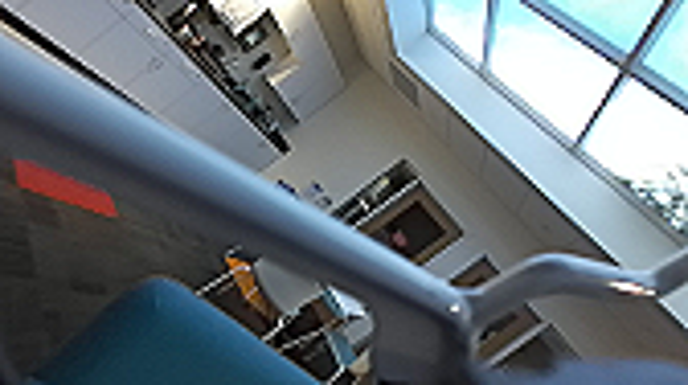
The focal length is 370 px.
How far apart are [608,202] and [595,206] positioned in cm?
11.4

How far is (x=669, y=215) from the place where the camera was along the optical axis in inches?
116.29

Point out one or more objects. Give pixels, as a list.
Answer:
- white hanger (309, 239)
- sofa (165, 337)

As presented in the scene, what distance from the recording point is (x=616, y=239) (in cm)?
311.6

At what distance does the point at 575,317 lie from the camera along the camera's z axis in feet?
12.42

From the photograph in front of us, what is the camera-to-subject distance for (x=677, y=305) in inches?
114.48

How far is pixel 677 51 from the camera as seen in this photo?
239.3 cm

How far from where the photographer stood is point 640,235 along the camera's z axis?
309.0cm

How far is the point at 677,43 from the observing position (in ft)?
7.77

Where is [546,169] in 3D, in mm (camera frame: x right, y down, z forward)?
(1985, -315, 3502)

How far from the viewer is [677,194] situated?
2.81 meters

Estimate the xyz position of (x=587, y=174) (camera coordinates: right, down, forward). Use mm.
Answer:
(2310, -268, 3399)
